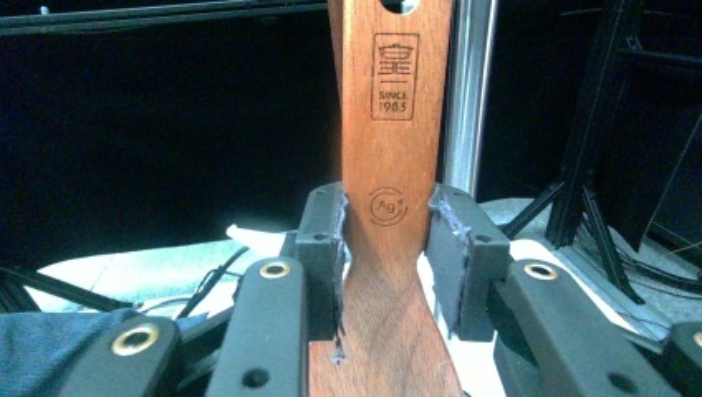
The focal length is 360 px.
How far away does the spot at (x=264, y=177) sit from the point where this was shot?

1298 mm

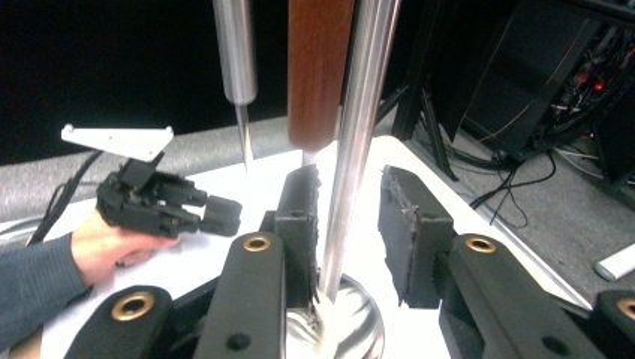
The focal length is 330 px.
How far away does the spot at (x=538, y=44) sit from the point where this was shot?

1246 mm

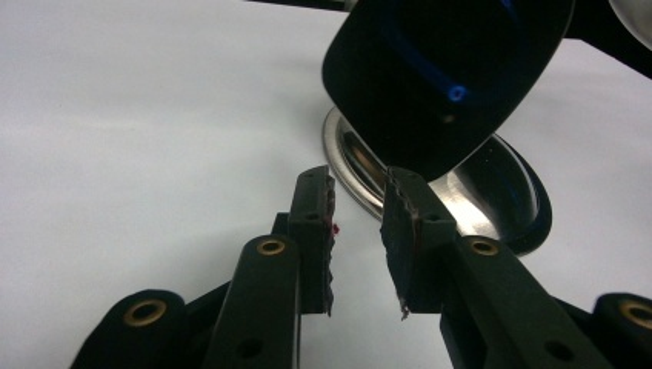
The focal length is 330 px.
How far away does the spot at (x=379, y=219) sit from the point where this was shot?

165 mm

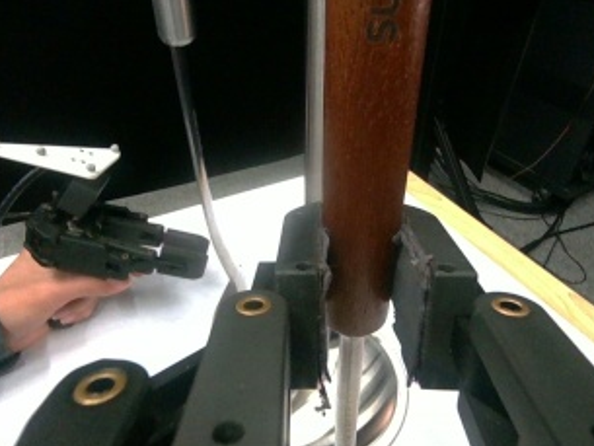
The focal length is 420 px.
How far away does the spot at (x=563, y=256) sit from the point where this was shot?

1395 mm

